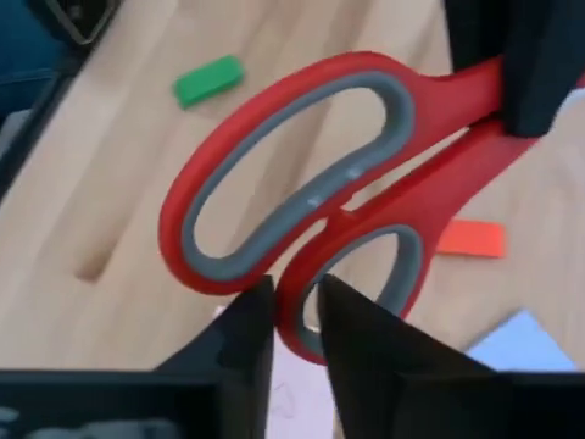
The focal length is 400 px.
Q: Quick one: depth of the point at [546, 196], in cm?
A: roughly 25.4 cm
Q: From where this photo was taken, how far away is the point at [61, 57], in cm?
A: roughly 28.1 cm
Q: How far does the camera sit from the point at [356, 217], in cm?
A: roughly 10.1 cm
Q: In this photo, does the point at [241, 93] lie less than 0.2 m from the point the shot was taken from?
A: no
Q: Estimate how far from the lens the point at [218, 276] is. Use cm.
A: roughly 9.0 cm
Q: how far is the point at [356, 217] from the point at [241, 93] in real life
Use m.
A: roughly 0.204 m
